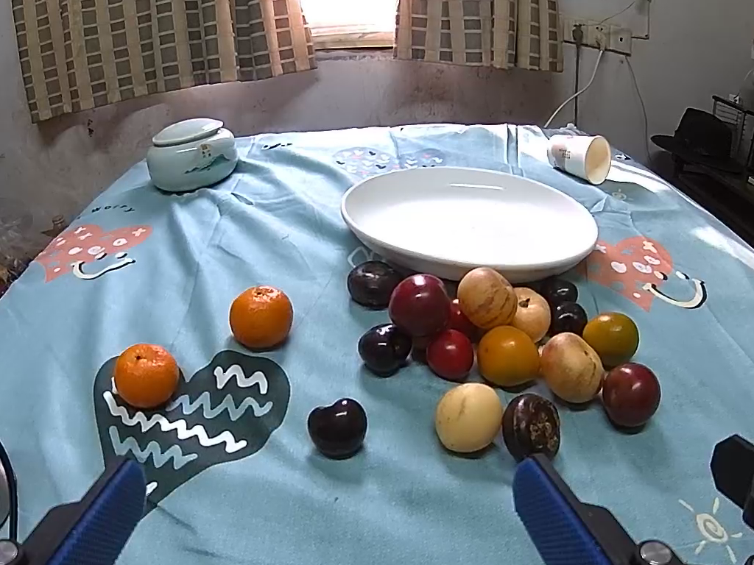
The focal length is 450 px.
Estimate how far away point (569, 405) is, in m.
0.26
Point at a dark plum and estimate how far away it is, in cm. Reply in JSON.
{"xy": [338, 427], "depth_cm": 23.9}
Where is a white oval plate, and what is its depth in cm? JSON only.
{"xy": [469, 223], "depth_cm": 44.9}
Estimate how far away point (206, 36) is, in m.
0.92
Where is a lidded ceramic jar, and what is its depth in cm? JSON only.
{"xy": [191, 155], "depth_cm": 57.9}
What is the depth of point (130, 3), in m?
0.94
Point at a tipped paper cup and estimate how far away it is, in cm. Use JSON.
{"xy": [581, 157], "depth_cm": 52.7}
